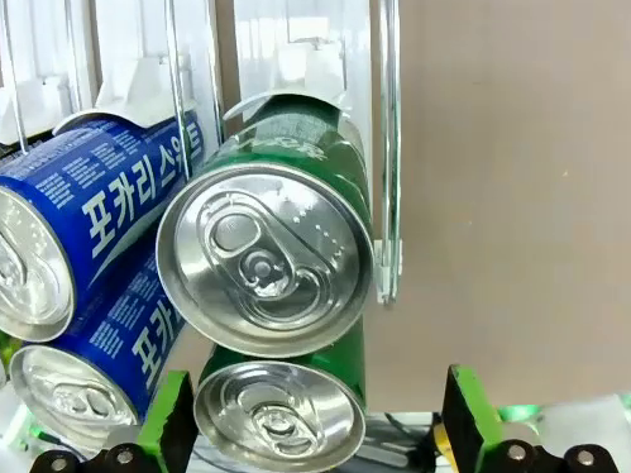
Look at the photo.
Prompt: I want to know how far the spot at (517, 194) is from the camera. Answer in a sentence.
Response: The distance from the camera to the spot at (517, 194) is 23.8 centimeters.

Prompt: Which is more close to camera, the spot at (603, 404) or the spot at (202, 214)? Answer in a sentence.
Response: From the camera's viewpoint, the closer of the spot at (603, 404) and the spot at (202, 214) is the spot at (202, 214).

Prompt: Can you tell me whether the spot at (8, 208) or the spot at (204, 404) is closer to the camera? Answer in a sentence.
Response: Between the spot at (204, 404) and the spot at (8, 208), the nearer to the camera turns out to be the spot at (8, 208).

Prompt: What's the distance to the spot at (240, 457) from the camera position? Answer in a sentence.
Response: The spot at (240, 457) sits 13.5 centimeters from the camera.

